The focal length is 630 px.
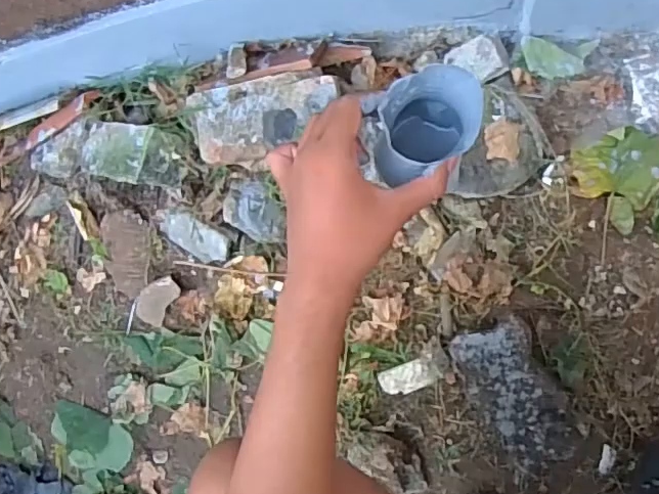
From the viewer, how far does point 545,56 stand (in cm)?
73.7

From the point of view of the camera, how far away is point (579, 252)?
798 millimetres

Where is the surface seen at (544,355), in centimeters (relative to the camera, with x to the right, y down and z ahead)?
(29.0, 14.7, 80.7)

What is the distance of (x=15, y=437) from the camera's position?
973 millimetres

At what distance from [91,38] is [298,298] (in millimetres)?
574

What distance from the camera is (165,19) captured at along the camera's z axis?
74.6 centimetres

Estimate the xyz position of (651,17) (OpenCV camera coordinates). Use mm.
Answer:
(379, -298, 670)

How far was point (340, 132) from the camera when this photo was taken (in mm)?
421

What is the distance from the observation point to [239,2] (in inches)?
28.46

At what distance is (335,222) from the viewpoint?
0.41m

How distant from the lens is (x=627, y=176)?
76.4 cm

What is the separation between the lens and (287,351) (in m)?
0.42

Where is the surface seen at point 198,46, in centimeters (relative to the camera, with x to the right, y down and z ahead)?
(-18.4, -26.5, 79.9)
